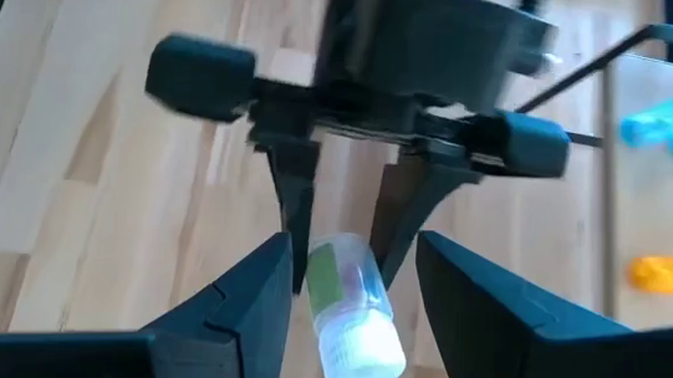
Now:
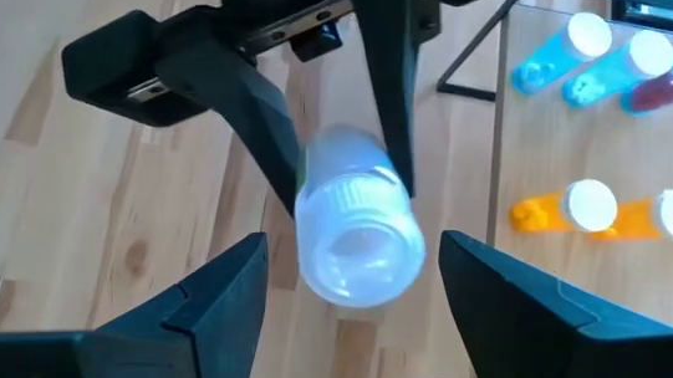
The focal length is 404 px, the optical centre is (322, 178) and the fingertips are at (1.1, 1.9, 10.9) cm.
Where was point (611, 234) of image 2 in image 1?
out of view
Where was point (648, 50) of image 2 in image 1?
out of view
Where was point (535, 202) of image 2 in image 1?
[657, 260]
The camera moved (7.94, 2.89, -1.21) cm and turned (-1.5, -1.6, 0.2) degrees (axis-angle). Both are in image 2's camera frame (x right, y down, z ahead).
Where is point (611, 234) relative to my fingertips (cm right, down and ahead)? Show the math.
In image 1: out of view, so can't triangulate
Depth ≈ 25.0 cm
Right of the camera ≈ 18.1 cm
Down from the camera ≈ 3.5 cm
Offset = (right, down, depth) - fingertips = (18.1, 3.5, 25.0) - (1.1, 1.9, 10.9) = (17.0, 1.6, 14.1) cm
Between the fingers? no
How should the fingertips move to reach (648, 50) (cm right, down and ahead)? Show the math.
In image 1: out of view, so can't triangulate
Depth ≈ 22.4 cm
Right of the camera ≈ 18.4 cm
Down from the camera ≈ -7.2 cm
Offset = (right, down, depth) - fingertips = (18.4, -7.2, 22.4) - (1.1, 1.9, 10.9) = (17.3, -9.1, 11.5) cm
Between the fingers? no
